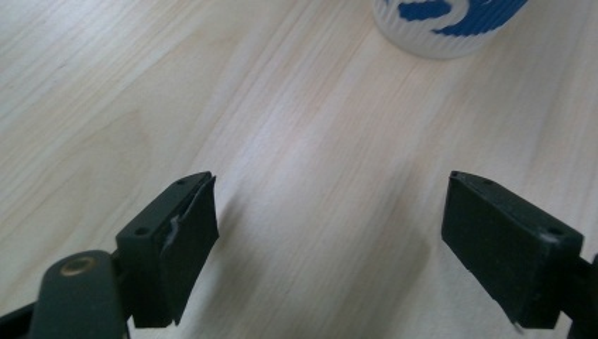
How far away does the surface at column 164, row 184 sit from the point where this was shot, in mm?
around 118 mm
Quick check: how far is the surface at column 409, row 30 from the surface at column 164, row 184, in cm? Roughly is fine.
around 12 cm
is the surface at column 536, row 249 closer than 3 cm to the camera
nope
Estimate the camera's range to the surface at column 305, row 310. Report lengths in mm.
around 103 mm
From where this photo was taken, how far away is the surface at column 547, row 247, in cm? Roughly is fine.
around 6 cm
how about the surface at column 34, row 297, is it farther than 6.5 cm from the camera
yep
